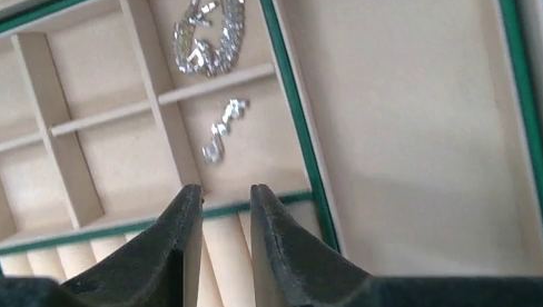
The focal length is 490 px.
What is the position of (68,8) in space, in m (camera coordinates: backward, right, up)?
(-0.166, -0.073, 0.052)

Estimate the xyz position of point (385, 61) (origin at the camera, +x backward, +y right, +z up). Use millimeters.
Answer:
(-165, 38, 31)

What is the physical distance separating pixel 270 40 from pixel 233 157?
0.162 feet

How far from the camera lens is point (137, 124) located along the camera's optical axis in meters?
0.186

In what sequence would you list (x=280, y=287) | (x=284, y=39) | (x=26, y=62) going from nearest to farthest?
1. (x=280, y=287)
2. (x=284, y=39)
3. (x=26, y=62)

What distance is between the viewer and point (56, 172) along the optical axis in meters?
0.183

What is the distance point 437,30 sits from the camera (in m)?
0.159

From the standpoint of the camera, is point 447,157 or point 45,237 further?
point 45,237

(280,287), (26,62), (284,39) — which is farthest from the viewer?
(26,62)

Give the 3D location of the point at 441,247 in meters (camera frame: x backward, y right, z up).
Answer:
(-0.175, 0.059, -0.033)

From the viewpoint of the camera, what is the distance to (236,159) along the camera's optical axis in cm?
18.1

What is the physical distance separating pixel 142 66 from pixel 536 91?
0.122 meters

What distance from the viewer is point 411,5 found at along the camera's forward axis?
159 mm

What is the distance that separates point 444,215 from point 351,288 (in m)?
0.108

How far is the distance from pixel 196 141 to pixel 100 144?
4.2cm

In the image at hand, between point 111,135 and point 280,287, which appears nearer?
point 280,287

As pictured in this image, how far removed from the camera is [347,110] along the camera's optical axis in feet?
0.559

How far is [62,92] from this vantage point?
19.1cm

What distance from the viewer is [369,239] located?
0.586ft

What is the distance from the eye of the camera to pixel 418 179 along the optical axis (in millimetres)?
171

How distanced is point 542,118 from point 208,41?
0.355 ft

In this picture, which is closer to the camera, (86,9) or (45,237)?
(86,9)
